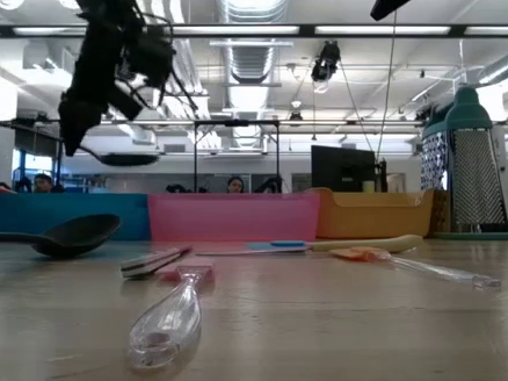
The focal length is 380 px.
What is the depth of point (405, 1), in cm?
36.4
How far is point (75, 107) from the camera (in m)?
0.505
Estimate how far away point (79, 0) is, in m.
0.566
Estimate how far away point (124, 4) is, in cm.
55.8
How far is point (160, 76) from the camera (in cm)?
60.9
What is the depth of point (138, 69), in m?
0.591
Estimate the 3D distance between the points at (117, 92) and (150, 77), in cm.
6.1
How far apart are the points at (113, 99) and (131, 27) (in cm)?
11.5
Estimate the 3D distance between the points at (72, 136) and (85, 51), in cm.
12.8
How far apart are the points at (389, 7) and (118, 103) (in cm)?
39.9
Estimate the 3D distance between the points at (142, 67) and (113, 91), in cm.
5.8
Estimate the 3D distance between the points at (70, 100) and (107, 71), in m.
0.088
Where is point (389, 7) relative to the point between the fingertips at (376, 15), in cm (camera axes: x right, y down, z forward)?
0.9, -0.4, -0.9
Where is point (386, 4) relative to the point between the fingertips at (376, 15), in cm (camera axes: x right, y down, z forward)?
0.7, -0.7, -1.0
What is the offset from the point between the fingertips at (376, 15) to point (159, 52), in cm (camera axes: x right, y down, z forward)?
-26.2, -3.3, 21.7
